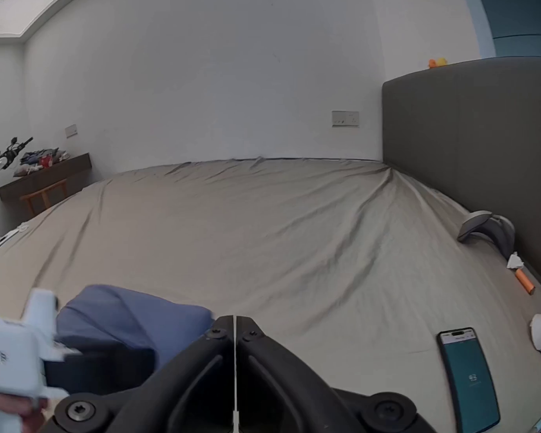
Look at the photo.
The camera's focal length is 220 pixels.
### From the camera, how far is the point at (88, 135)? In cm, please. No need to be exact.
134 cm.

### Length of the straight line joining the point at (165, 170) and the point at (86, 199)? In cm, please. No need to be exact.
53 cm.

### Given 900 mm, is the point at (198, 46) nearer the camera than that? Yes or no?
No.

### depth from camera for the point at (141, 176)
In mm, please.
1228 mm.

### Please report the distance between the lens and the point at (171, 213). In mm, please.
658 mm.

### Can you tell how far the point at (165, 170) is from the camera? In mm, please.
1279 mm.

